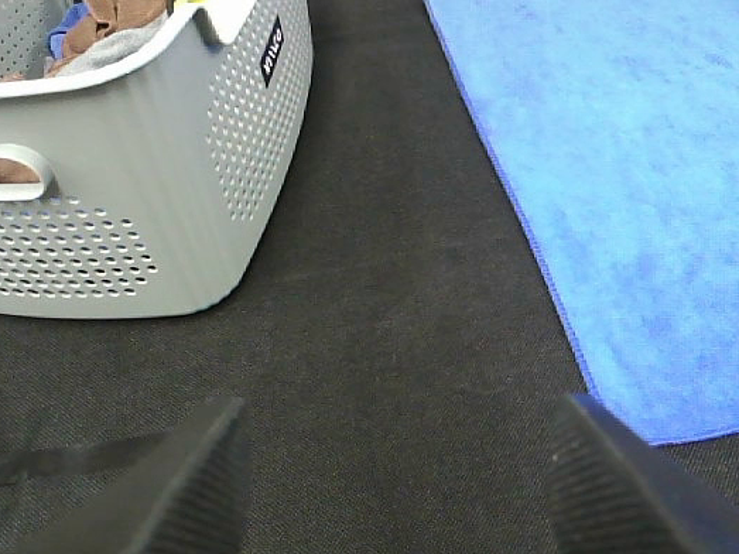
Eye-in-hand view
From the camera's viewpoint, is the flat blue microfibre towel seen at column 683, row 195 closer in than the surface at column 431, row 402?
No
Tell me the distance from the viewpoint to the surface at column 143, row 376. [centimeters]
Estimated at 43.8cm.
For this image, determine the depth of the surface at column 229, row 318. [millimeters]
That's 460mm.
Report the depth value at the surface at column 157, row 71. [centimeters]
Around 33.2cm.
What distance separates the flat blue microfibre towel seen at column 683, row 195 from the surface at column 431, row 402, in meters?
~0.244m
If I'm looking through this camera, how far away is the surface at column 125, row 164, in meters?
Looks like 0.356m.
